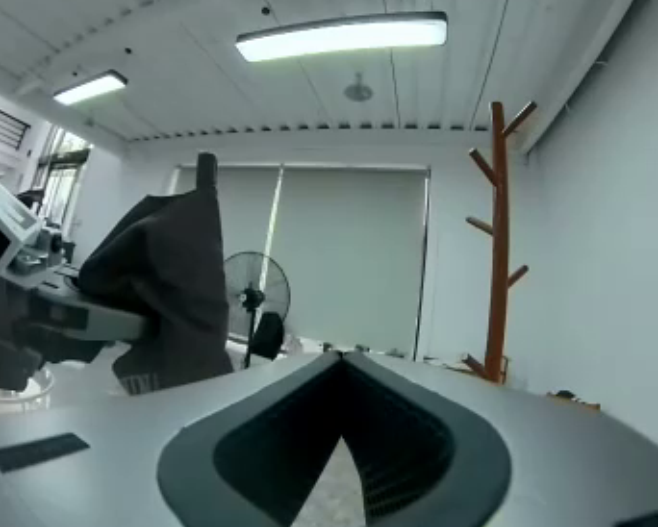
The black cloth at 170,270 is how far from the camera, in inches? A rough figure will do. 9 in.
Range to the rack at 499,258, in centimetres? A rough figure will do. 52 cm.
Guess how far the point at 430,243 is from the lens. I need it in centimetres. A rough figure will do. 267 cm.
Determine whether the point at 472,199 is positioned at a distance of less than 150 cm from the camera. No.
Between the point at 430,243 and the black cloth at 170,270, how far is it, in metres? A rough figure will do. 2.68 m.
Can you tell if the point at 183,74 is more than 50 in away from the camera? Yes.
